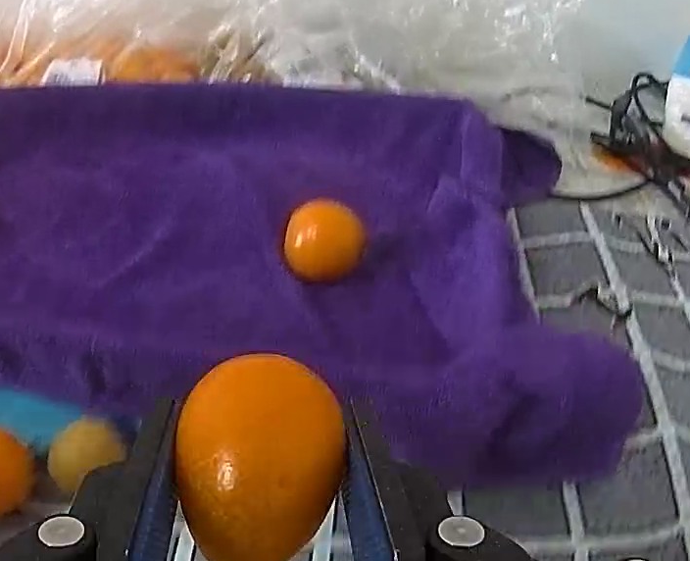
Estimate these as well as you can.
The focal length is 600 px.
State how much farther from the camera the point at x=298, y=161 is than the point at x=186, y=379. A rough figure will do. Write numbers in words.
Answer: fourteen centimetres
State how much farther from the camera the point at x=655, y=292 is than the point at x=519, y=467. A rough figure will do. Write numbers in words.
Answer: seven centimetres
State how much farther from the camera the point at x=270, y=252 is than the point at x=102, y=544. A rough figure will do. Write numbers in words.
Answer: twenty centimetres
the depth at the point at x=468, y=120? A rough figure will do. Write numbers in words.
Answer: thirty-two centimetres
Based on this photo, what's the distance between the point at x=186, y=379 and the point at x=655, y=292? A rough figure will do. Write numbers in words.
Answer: twenty-two centimetres
